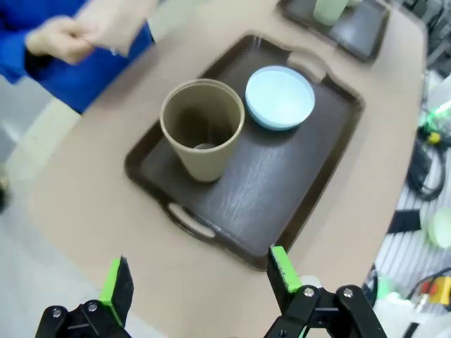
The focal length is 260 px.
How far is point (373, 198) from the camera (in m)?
0.413
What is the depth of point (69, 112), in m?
1.393
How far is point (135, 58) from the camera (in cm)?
53.8
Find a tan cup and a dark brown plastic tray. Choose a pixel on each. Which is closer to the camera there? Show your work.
Tan cup: at (202, 113), depth: about 33.0 cm
Dark brown plastic tray: at (257, 207), depth: about 39.8 cm
Comparison: 33.0 < 39.8
Closer to the camera: tan cup
